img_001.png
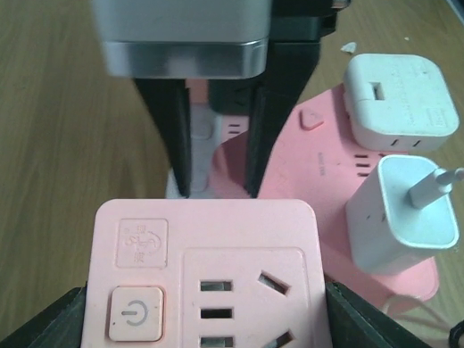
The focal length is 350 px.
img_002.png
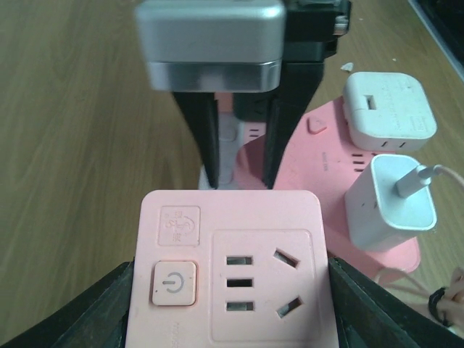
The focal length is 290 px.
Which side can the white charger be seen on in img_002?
right
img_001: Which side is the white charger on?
right
